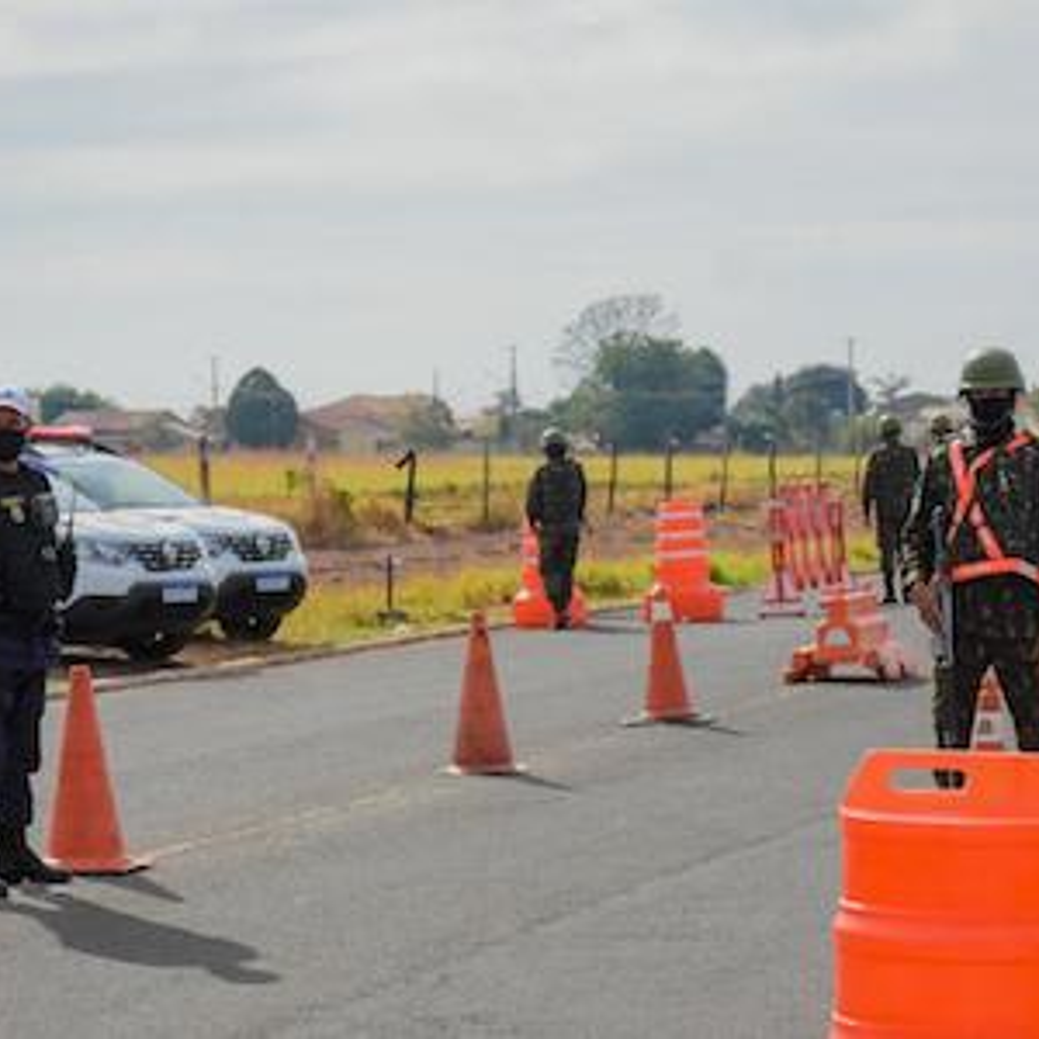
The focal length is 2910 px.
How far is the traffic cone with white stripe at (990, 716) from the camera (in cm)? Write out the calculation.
Endpoints: (990, 672), (990, 751)
Real span ≈ 28.9 cm
Span in pixels = 751 − 672 = 79 px
Depth = focal length × real span ÷ span in pixels = 2910 × 28.9 ÷ 79 = 1064.5 cm
